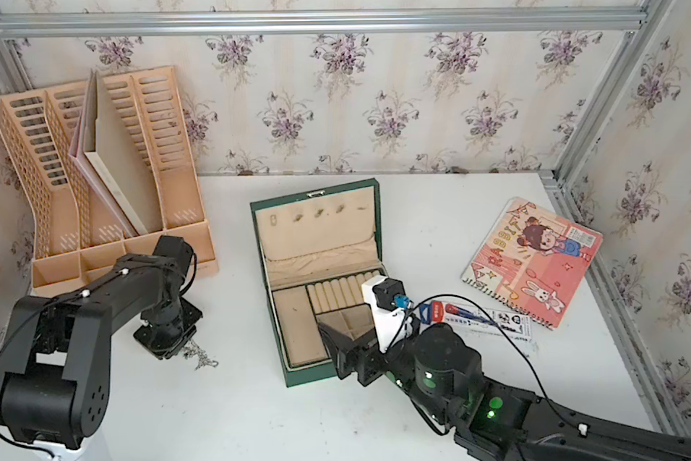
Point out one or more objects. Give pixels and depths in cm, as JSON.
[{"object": "beaded silver jewelry chain", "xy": [192, 349], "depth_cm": 95.1}, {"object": "green jewelry box", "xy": [318, 244], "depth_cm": 90.3}, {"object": "peach plastic file organizer", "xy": [89, 234], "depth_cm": 109.7}, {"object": "white pen package", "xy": [514, 326], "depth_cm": 96.9}, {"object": "beige folder in organizer", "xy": [102, 153], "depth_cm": 85.9}, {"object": "pink cartoon spiral notebook", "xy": [532, 260], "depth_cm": 107.6}]
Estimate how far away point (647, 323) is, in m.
1.015
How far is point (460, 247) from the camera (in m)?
1.102
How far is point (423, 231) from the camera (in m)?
1.132
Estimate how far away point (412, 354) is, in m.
0.659
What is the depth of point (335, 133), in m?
1.194
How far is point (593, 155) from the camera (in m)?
1.177
